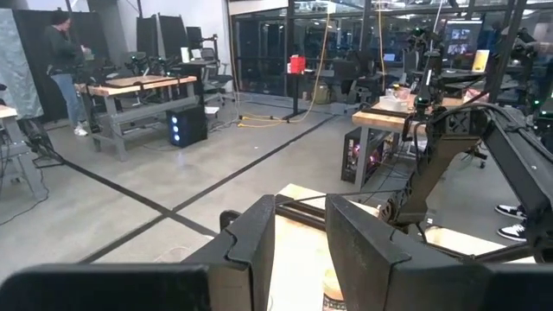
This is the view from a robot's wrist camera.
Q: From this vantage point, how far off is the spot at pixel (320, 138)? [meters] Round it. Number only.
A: 4.23
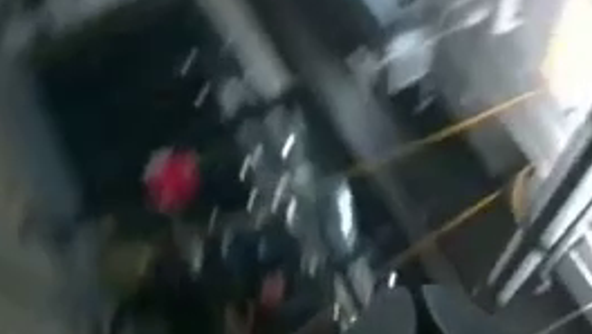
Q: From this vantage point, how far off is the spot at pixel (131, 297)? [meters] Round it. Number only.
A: 5.08
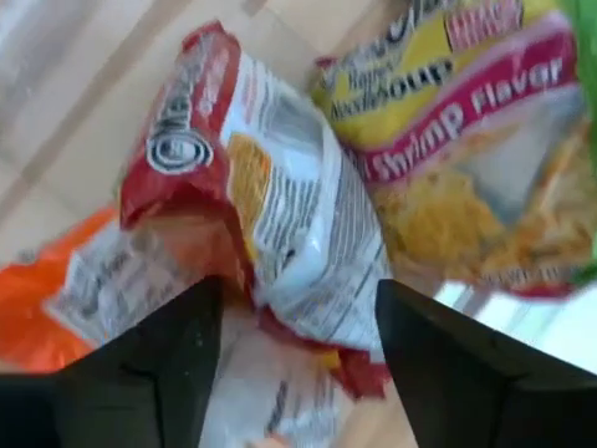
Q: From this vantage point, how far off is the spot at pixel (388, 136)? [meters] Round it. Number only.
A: 0.14
